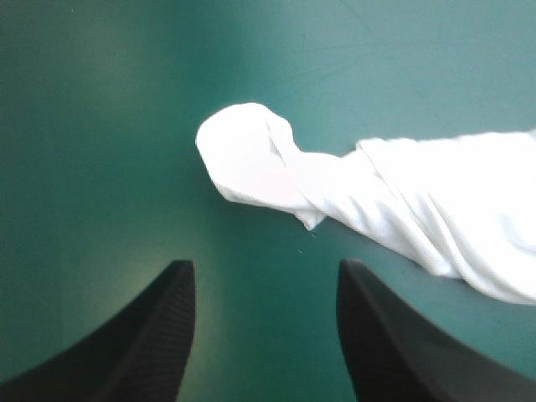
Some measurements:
Tell me which way, left or right, the TCP should go for the white cloth seen at (449, 203).
right
How far in front of the end effector tip, along its axis, is the white cloth seen at (449, 203), in millimetres? Roughly is fine.
about 115 mm
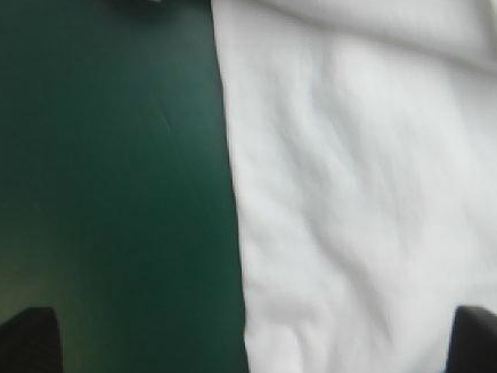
Tell me which way, left or right, the TCP should go for the white cloth seen at (423, 100).
right
How far in front of the end effector tip, along its axis, is the white cloth seen at (423, 100), in millimetres? Roughly is fine.
about 164 mm
